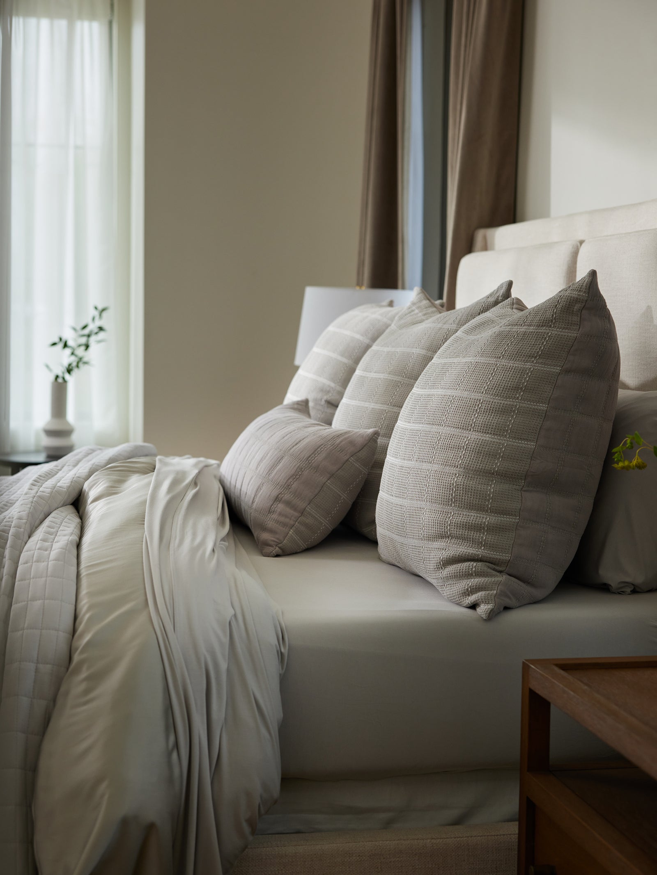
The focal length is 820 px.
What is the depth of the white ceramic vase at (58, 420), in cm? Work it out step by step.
Edge pixels: (58, 381), (58, 457)
Actual span ≈ 36.3 cm
Span in the image = 457 - 381 = 76 px
Depth = focal length × actual span / span in the image = 820 × 36.3 / 76 = 391.7 cm
